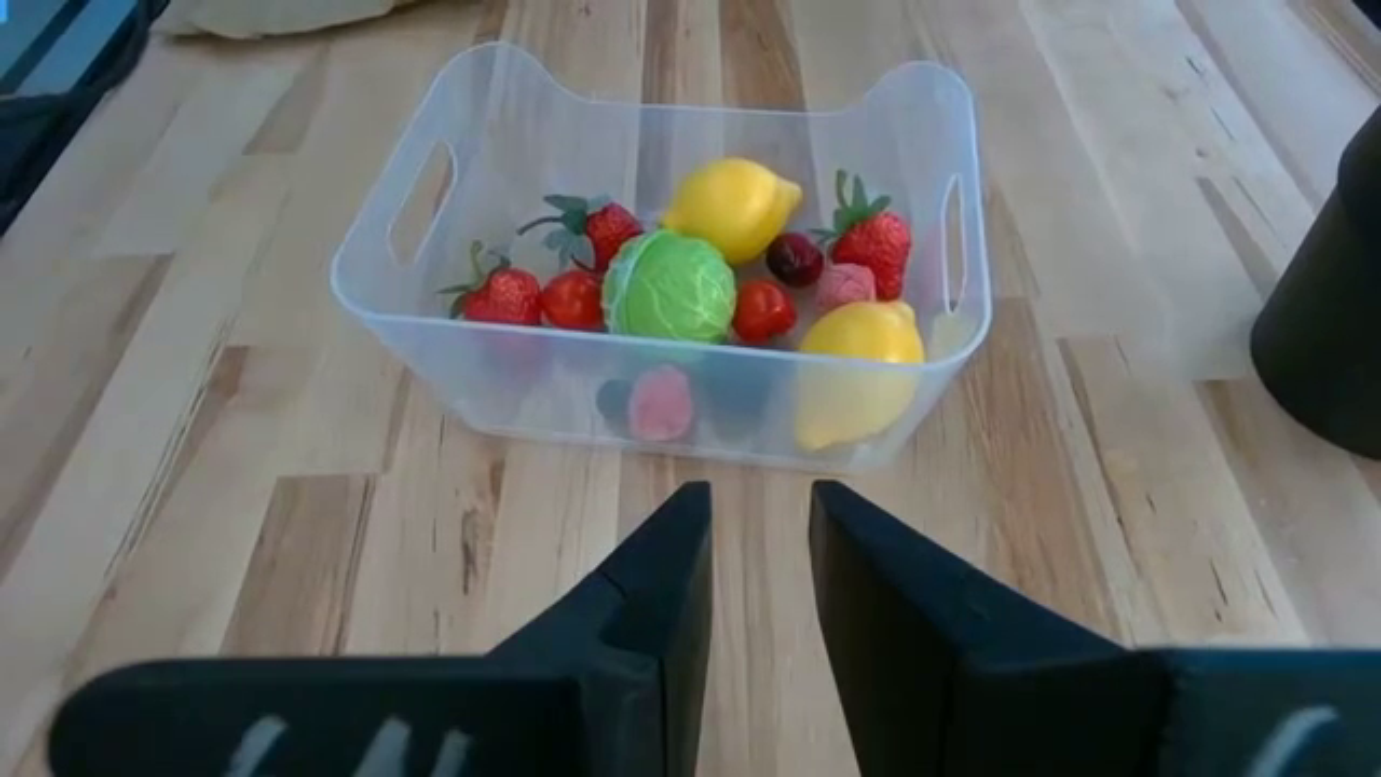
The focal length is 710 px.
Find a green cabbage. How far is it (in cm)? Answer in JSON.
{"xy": [672, 285], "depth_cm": 25.2}
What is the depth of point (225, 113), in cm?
39.0
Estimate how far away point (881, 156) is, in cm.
31.2
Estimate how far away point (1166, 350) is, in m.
0.283
